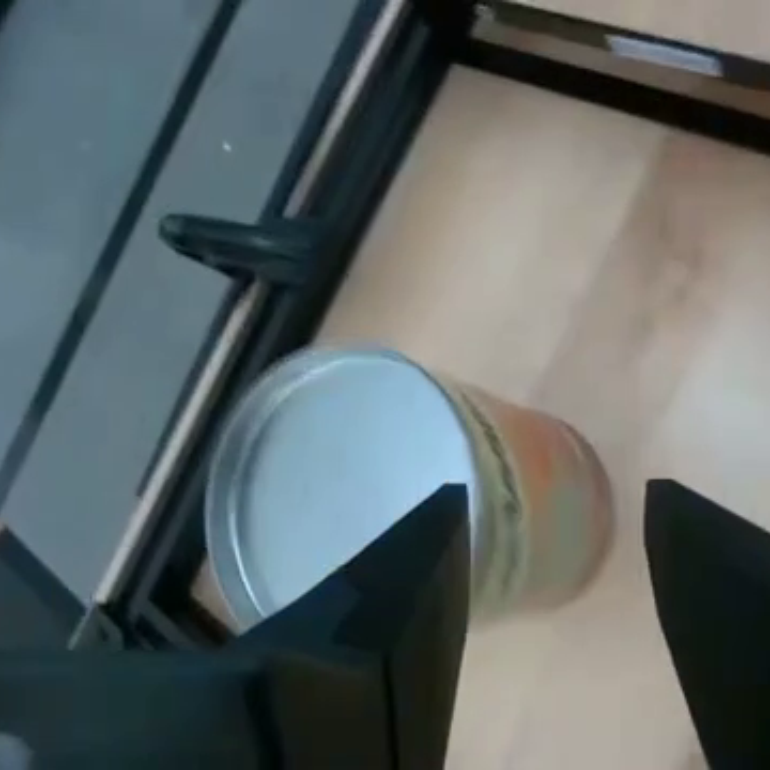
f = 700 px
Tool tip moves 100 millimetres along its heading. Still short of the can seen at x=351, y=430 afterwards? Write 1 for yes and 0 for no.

0

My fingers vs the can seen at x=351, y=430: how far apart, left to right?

41 millimetres left.

